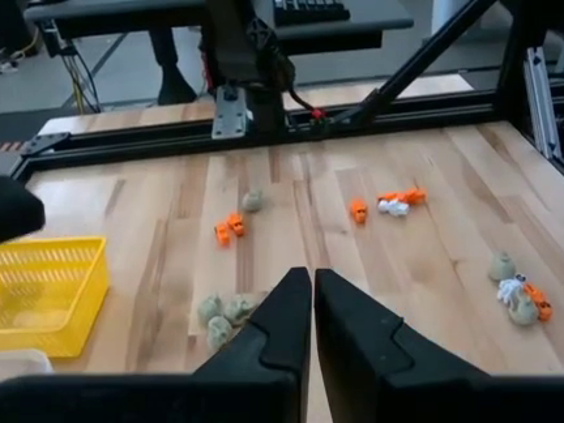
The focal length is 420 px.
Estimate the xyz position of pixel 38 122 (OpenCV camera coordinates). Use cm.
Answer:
(-167.7, -61.5, 286.2)

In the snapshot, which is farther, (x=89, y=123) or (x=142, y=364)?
(x=89, y=123)

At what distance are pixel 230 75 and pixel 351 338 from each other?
21.13 inches

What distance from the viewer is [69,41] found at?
0.958 metres

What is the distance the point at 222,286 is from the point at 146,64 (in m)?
3.269

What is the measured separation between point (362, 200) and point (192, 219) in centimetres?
20.9

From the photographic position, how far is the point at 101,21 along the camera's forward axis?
0.874 metres

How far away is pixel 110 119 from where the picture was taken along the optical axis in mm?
728

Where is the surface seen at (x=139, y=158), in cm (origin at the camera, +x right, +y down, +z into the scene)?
(-21.7, -8.0, 63.8)

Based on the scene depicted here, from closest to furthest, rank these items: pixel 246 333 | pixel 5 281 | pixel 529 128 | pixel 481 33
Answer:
pixel 246 333, pixel 5 281, pixel 529 128, pixel 481 33

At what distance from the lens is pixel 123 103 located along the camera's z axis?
2783 millimetres

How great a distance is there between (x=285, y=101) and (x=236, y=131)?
13.7 centimetres

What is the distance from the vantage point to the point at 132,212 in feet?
1.768

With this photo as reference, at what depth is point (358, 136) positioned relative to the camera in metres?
0.638

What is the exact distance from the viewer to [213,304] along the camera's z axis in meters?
0.390

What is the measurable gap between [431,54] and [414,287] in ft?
1.088

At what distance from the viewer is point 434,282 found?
41.1cm

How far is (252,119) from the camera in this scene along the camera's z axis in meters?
0.641

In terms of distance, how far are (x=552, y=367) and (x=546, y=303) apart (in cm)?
5.7

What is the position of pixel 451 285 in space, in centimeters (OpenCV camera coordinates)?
(16.2, 7.1, 40.8)

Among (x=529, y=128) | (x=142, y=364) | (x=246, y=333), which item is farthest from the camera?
(x=529, y=128)

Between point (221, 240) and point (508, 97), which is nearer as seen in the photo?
point (221, 240)

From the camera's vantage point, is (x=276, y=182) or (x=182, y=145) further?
(x=182, y=145)
